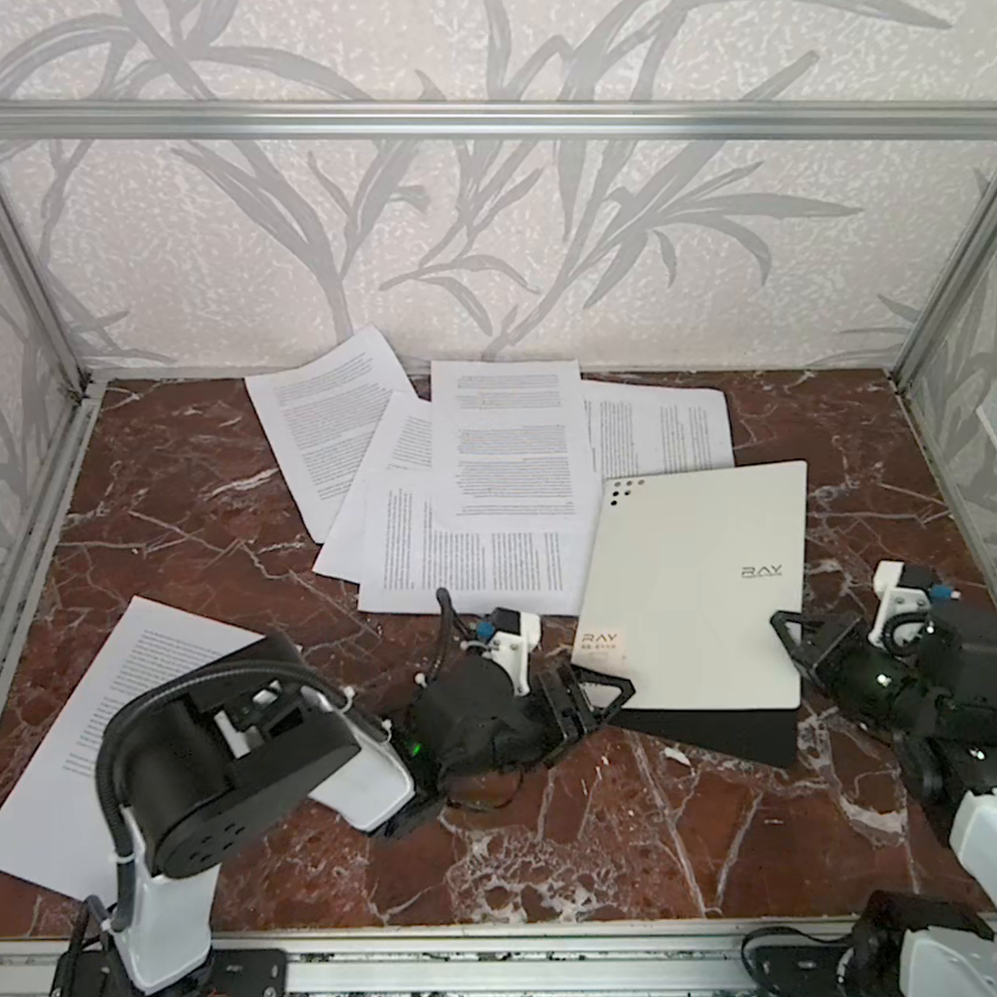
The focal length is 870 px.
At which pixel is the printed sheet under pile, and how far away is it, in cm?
(395, 440), 115.9 cm
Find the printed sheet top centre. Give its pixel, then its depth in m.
(506, 439), 1.163 m
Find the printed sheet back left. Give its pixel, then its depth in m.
(323, 401), 1.215 m
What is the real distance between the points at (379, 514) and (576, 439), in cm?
28.3
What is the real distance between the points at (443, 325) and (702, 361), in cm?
38.7
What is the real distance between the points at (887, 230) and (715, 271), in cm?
21.4
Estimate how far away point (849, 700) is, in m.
0.749
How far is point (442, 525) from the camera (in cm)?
107.5
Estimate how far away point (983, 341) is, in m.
1.130
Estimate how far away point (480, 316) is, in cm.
121.2
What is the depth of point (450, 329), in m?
1.229
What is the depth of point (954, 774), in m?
0.602
